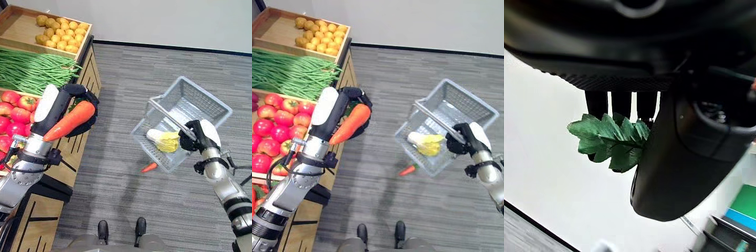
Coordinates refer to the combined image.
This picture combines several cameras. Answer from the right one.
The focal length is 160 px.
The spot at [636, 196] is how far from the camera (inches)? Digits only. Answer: 3.6
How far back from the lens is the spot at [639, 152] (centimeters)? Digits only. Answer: 10.4
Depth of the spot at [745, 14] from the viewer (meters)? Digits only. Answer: 0.042
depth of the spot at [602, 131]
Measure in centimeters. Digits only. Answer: 10.7
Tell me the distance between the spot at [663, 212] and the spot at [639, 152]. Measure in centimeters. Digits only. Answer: 3.7
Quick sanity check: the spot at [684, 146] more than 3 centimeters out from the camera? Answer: Yes.
